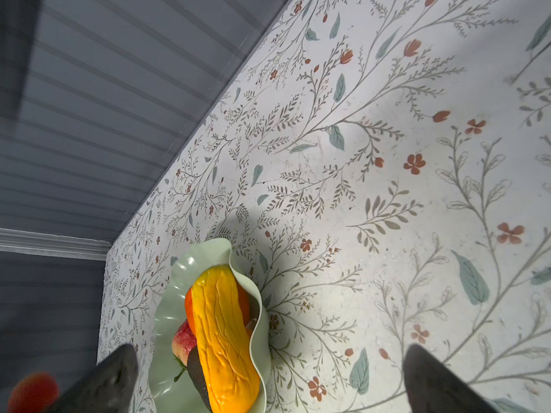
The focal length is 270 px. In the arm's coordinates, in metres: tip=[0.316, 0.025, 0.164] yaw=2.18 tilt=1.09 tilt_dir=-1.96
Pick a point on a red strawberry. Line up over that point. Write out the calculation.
Red strawberry: at (34, 394)
Spot straight below the gripper: (419, 336)
Offset right in the image ≈ -0.295 m
Offset up in the image ≈ -0.050 m
Image right, in the arm's axes = (cos(yaw), sin(yaw)) = (cos(2.18), sin(2.18)) = (-0.572, 0.820)
Image up, in the arm's axes = (-sin(yaw), cos(yaw)) = (-0.820, -0.572)
Move = offset right · image right + offset up · image up = -0.295 · (-0.572, 0.820) + (-0.050) · (-0.820, -0.572) = (0.210, -0.213) m
Goal = tip + move = (0.316, 0.025) + (0.210, -0.213) = (0.526, -0.188) m
Length of the move = √(0.210² + (-0.213)²) = 0.299 m
Lined up already (within 0.02 m)? 0.299 ≥ 0.02, so no
